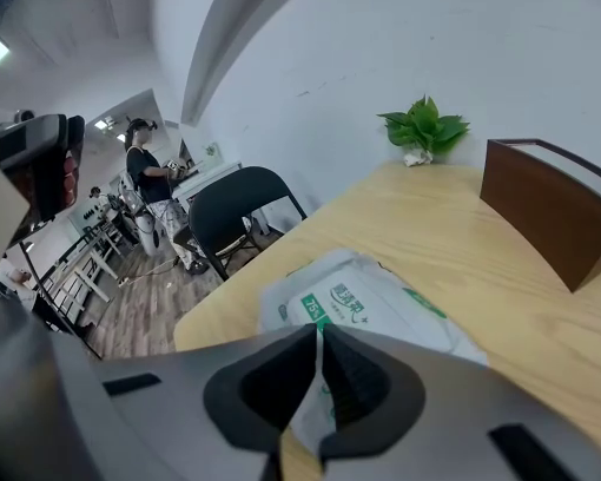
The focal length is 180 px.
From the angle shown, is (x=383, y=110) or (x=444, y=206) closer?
(x=444, y=206)

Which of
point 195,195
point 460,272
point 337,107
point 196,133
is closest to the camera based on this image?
point 460,272

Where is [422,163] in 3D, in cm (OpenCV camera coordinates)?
(30.1, -19.5, 36.3)

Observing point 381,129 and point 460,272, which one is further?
point 381,129

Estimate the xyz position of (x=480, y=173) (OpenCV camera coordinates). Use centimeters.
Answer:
(38.1, -14.4, 25.7)

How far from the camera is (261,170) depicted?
0.77 metres

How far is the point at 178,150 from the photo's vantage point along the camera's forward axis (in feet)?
12.44

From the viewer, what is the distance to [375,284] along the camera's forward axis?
0.13m

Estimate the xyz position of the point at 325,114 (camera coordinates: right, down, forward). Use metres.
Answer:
(0.081, -0.444, 0.545)

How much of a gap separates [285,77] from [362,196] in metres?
0.63

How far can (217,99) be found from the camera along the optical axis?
43.86 inches

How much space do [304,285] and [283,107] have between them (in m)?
0.82

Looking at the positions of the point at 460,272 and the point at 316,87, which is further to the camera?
the point at 316,87

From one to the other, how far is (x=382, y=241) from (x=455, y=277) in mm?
103

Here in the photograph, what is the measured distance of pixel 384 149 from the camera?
45.9cm

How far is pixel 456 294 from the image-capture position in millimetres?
132

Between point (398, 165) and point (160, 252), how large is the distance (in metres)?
3.42

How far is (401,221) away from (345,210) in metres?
0.11

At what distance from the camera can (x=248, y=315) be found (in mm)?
208

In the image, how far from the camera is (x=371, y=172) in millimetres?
421

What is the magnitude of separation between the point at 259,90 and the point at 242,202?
57.0cm

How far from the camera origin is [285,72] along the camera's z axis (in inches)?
21.25

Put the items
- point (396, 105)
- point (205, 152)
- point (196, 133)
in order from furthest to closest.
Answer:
1. point (196, 133)
2. point (205, 152)
3. point (396, 105)
